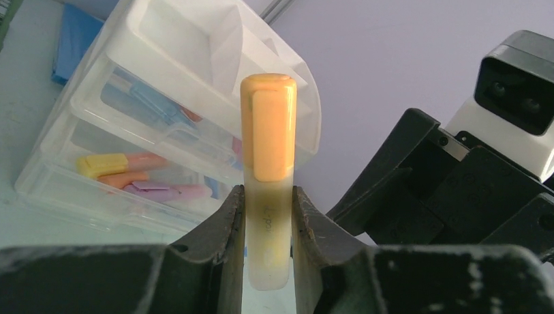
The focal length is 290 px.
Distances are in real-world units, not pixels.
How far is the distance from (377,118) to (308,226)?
65.8 cm

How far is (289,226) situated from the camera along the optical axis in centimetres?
14.5

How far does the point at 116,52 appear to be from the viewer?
0.215 metres

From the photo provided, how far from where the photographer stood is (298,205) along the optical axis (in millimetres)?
119

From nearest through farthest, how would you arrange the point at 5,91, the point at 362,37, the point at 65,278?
1. the point at 65,278
2. the point at 5,91
3. the point at 362,37

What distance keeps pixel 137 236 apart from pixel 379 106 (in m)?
0.577

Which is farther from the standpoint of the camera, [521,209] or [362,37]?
[362,37]

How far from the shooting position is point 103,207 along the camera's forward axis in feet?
0.914

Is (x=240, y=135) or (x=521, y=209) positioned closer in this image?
(x=521, y=209)

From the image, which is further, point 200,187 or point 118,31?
point 200,187

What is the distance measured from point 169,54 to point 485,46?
0.645 meters

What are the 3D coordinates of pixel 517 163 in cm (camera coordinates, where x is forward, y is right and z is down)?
(16.6, 13.7, 0.4)

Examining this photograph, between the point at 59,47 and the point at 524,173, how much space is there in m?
0.566

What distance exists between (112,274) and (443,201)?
0.193 m

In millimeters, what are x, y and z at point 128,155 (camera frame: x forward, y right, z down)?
(317, -162, -2)

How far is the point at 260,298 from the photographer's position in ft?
1.522

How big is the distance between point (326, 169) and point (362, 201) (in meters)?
0.584

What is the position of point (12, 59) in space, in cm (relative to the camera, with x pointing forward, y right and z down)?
(38.2, -34.8, -12.9)

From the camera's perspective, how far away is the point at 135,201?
11.10 inches

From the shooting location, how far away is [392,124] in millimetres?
684

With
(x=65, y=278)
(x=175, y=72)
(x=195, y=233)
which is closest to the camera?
(x=65, y=278)

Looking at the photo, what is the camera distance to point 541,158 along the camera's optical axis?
0.519ft

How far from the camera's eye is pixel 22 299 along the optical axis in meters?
0.031
